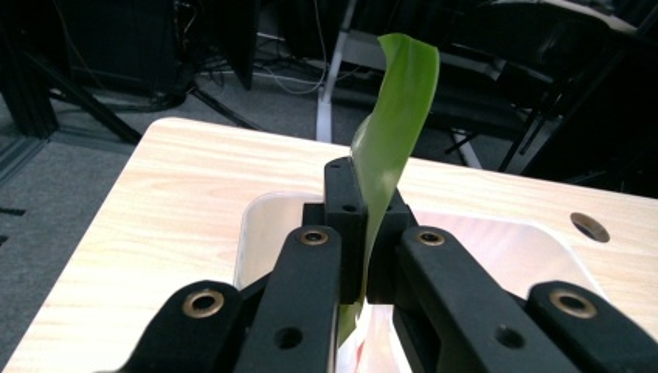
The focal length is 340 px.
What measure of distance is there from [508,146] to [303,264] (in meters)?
2.015

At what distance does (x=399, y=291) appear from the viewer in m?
0.080

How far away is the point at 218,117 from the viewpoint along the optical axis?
1.411 meters

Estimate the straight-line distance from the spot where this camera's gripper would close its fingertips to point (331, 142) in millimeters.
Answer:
1349

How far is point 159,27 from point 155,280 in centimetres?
119.2

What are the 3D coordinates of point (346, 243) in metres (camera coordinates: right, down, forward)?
(0.005, 0.015, 0.086)

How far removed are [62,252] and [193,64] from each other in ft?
3.151

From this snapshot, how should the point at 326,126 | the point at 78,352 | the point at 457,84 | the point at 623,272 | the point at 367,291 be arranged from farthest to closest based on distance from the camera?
1. the point at 326,126
2. the point at 457,84
3. the point at 623,272
4. the point at 78,352
5. the point at 367,291

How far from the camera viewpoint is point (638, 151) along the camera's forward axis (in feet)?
3.727

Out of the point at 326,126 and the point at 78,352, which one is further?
the point at 326,126

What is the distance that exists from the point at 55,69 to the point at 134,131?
273mm

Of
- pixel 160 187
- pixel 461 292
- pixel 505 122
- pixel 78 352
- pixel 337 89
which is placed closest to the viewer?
pixel 461 292

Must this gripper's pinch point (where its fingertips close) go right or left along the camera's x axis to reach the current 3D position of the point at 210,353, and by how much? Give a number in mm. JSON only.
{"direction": "left", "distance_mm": 28}

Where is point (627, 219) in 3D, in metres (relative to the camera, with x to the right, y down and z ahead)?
(0.415, 0.047, 0.460)

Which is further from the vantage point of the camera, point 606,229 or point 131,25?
point 131,25

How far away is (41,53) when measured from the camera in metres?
1.017

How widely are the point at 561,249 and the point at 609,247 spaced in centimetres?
23.8

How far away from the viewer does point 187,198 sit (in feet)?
1.013

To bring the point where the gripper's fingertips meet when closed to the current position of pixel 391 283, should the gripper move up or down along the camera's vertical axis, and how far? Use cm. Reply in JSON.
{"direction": "down", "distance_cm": 1.8}

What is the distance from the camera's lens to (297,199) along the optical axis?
0.711 ft

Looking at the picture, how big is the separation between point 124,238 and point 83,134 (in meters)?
1.150

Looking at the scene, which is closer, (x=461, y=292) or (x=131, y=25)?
(x=461, y=292)

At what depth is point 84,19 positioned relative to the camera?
3.622ft

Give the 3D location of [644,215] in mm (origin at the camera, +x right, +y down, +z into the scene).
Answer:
(457, 42, 480)

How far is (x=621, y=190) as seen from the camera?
123.2 cm

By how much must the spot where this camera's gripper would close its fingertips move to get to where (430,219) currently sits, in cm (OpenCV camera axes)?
(6.3, 1.8, 12.7)

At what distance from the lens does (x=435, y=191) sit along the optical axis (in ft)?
1.316
